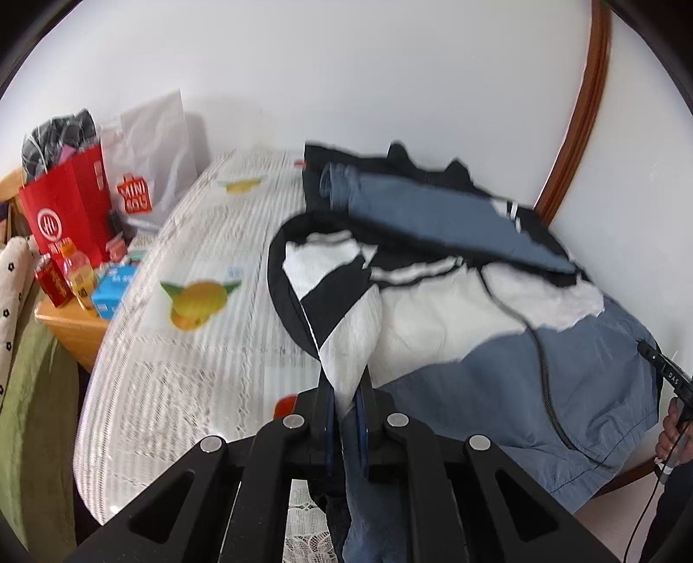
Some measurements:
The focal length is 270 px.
The surface at (217, 288) is how far from the camera? Use a full sentence.
In camera coordinates, the surface at (217, 288) has a depth of 24 centimetres.

Say whether the surface at (396, 159) is located less than 100 centimetres from the camera that shot this. Yes or no?
Yes.

distance camera the surface at (192, 383)
Use a full sentence.
The surface at (192, 383) appears at a camera distance of 17 centimetres.

How far are the surface at (240, 222) and the surface at (204, 480) from each other? Use a full sentence.
As the crow flies, the surface at (240, 222) to the surface at (204, 480) is 33 centimetres.

From where this photo was taken, how far away is the surface at (225, 143)? Use a full sentence.
The camera's distance to the surface at (225, 143) comes out to 52 centimetres.

